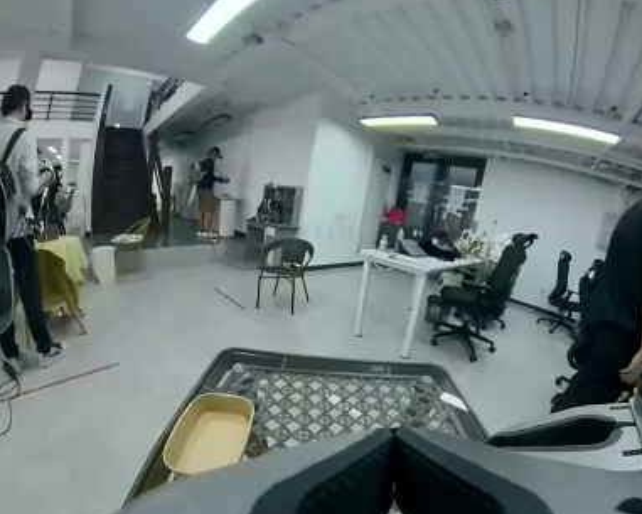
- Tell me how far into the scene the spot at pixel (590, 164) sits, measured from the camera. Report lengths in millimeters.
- 2519 millimeters
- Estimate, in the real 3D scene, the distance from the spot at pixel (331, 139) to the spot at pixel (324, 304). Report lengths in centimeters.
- 264.9 centimeters
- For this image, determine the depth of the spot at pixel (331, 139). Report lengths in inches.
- 156.8 inches
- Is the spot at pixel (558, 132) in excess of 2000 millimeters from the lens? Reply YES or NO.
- YES
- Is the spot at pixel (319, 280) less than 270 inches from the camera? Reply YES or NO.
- YES
